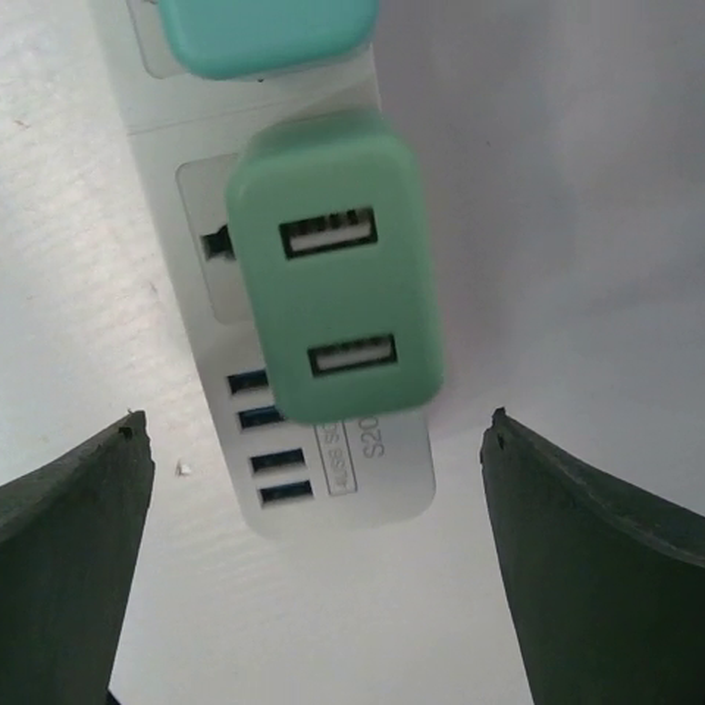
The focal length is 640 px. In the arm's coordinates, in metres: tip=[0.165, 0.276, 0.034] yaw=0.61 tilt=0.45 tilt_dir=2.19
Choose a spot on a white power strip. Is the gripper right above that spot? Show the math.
White power strip: pixel (344, 492)
Spot straight below the gripper: (318, 424)
Offset right in the picture ≈ 0.007 m
Offset up in the picture ≈ -0.017 m
Picture right, in the arm's axes = (cos(yaw), sin(yaw)) = (cos(0.61), sin(0.61)) = (0.820, 0.573)
Picture up, in the arm's axes = (-sin(yaw), cos(yaw)) = (-0.573, 0.820)
Move = offset right × picture right + offset up × picture up = 0.007 × (0.820, 0.573) + (-0.017) × (-0.573, 0.820) = (0.015, -0.010) m
Goal = tip + move = (0.165, 0.276) + (0.015, -0.010) = (0.180, 0.266) m
Length of the move = √(0.015² + (-0.010)²) = 0.018 m
Lined up (within 0.02 m)? 0.018 < 0.02, so yes
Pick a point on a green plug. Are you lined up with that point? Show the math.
Green plug: pixel (332, 278)
Spot straight below the gripper: (318, 424)
Offset right in the picture ≈ 0.002 m
Offset up in the picture ≈ 0.052 m
Picture right, in the arm's axes = (cos(yaw), sin(yaw)) = (cos(0.61), sin(0.61)) = (0.820, 0.573)
Picture up, in the arm's axes = (-sin(yaw), cos(yaw)) = (-0.573, 0.820)
Move = offset right × picture right + offset up × picture up = 0.002 × (0.820, 0.573) + 0.052 × (-0.573, 0.820) = (-0.028, 0.044) m
Goal = tip + move = (0.165, 0.276) + (-0.028, 0.044) = (0.137, 0.320) m
Length of the move = √((-0.028)² + 0.044²) = 0.052 m
Lined up (within 0.02 m)? 0.052 ≥ 0.02, so no
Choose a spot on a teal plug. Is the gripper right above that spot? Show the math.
Teal plug: pixel (265, 30)
Spot straight below the gripper: (318, 424)
Offset right in the picture ≈ -0.006 m
Offset up in the picture ≈ 0.082 m
Picture right, in the arm's axes = (cos(yaw), sin(yaw)) = (cos(0.61), sin(0.61)) = (0.820, 0.573)
Picture up, in the arm's axes = (-sin(yaw), cos(yaw)) = (-0.573, 0.820)
Move = offset right × picture right + offset up × picture up = -0.006 × (0.820, 0.573) + 0.082 × (-0.573, 0.820) = (-0.052, 0.064) m
Goal = tip + move = (0.165, 0.276) + (-0.052, 0.064) = (0.113, 0.340) m
Length of the move = √((-0.052)² + 0.064²) = 0.082 m
Lined up (within 0.02 m)? 0.082 ≥ 0.02, so no
